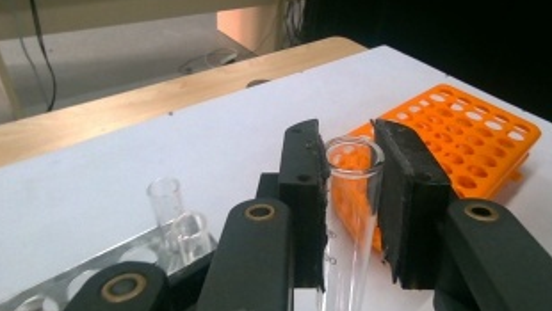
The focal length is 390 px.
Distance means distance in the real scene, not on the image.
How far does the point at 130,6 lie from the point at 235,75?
3.751ft

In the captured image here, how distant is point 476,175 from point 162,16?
1.53 m

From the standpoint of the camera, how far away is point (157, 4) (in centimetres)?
154.6

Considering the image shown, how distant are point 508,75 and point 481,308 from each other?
121.4cm

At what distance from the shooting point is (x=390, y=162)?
9.0 centimetres

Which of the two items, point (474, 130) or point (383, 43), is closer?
point (474, 130)

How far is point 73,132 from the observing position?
0.43 meters

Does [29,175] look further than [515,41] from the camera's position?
No

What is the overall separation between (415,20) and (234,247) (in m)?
1.39

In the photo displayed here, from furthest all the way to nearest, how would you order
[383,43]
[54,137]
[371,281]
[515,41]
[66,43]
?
[66,43]
[383,43]
[515,41]
[54,137]
[371,281]

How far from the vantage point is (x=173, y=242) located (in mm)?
212

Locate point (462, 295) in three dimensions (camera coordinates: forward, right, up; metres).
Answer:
(0.074, 0.037, -0.028)

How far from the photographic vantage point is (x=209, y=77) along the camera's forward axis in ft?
1.81

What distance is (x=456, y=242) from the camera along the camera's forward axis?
69mm

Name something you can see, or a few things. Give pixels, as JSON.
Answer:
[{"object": "clear glass tube", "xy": [346, 228]}]

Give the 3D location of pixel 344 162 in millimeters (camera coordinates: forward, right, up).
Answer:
(95, 17, -2)

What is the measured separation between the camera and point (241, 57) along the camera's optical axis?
2054mm

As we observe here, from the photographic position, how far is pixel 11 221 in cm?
30.8
